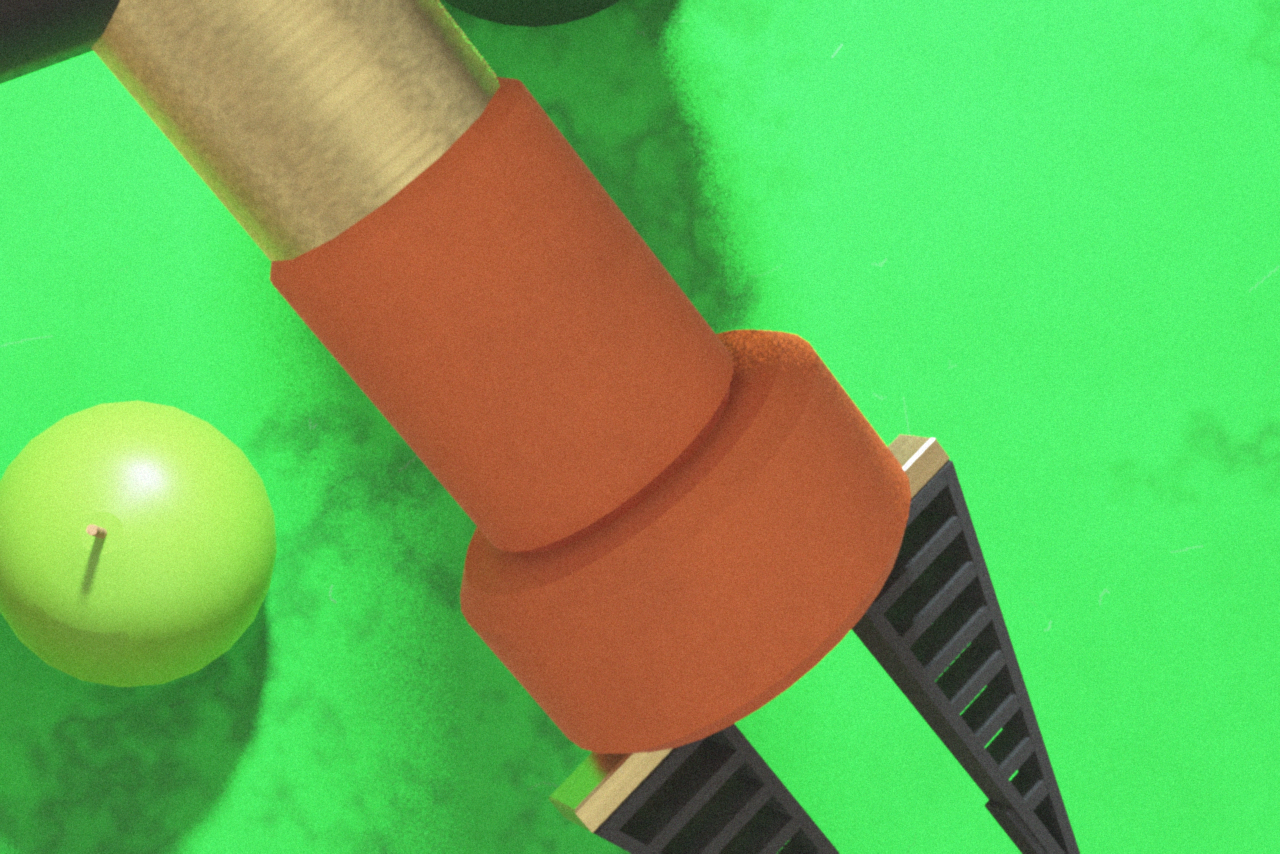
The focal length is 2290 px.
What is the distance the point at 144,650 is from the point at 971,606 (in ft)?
0.670

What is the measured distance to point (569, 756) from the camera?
1.921 ft

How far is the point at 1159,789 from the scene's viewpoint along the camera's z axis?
585 millimetres

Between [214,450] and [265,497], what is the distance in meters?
0.020

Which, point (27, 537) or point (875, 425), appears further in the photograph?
point (875, 425)

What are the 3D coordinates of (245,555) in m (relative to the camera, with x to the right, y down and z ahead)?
(-0.094, 0.031, 0.544)

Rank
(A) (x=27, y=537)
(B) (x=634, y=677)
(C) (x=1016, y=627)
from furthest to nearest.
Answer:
(C) (x=1016, y=627)
(A) (x=27, y=537)
(B) (x=634, y=677)

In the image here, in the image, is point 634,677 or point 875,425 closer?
point 634,677

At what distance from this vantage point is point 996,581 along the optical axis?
592 millimetres

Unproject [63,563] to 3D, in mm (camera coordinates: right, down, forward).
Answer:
(-133, 32, 528)

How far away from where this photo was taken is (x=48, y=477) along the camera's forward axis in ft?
1.751

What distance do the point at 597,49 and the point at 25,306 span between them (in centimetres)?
16.5

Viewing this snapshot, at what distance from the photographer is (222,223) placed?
60.2cm

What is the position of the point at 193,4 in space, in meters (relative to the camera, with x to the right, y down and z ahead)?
(-0.068, -0.065, 0.349)

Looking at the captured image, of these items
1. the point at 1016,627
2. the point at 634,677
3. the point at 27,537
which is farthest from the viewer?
the point at 1016,627

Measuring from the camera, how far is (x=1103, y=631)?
59.0 centimetres

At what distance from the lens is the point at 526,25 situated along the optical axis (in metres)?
0.605

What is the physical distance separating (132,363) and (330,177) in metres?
0.252

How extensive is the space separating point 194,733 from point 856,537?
0.256m

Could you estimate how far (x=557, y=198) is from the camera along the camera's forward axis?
374mm

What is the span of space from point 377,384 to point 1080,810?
277 mm

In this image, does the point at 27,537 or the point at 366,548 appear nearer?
the point at 27,537

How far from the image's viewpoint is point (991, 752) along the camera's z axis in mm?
449
